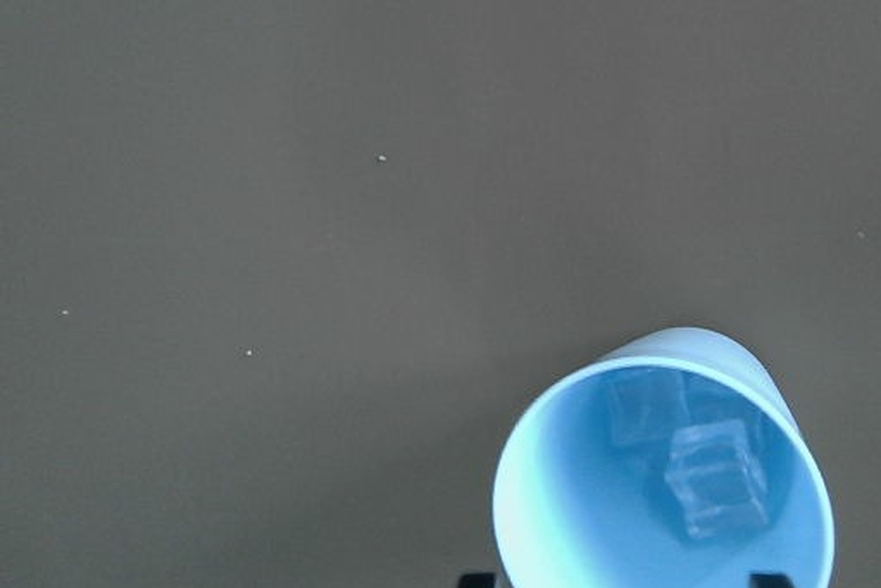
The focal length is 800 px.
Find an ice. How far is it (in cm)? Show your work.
Pixel: (714, 473)
Endpoints: (705, 424), (725, 533)
Span in the image = sqrt((725 - 705)^2 + (533 - 424)^2) = 111 px
True span: about 3.3 cm
Depth = focal length * true span / span in the image = 800 * 3.3 / 111 = 23.8 cm
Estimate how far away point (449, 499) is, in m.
0.287
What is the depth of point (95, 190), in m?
0.331
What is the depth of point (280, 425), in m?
0.307
